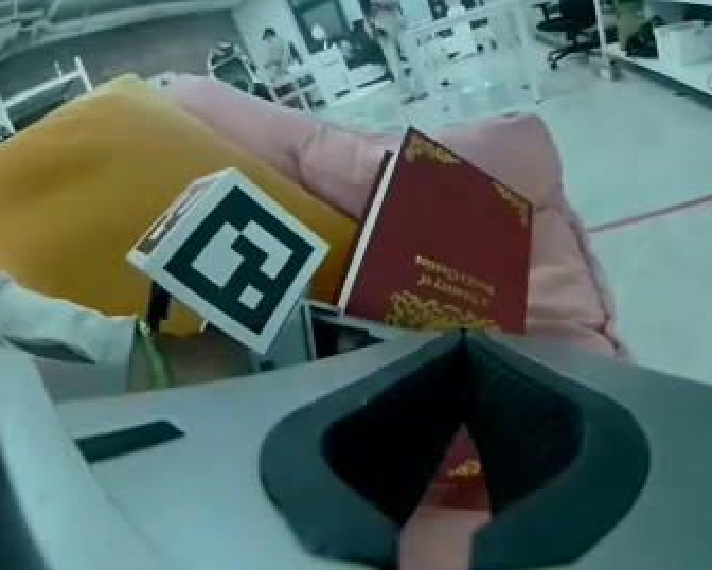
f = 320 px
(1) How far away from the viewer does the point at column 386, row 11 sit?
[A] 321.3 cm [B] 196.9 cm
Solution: B
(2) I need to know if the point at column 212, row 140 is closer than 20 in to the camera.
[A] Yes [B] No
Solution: A
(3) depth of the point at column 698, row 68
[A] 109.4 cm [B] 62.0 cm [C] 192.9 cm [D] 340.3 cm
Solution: B
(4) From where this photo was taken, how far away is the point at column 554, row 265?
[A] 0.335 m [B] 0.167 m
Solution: A
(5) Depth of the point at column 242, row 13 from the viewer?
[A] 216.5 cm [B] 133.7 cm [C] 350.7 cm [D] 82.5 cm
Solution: C
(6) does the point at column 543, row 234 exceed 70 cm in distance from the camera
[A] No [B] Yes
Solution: A
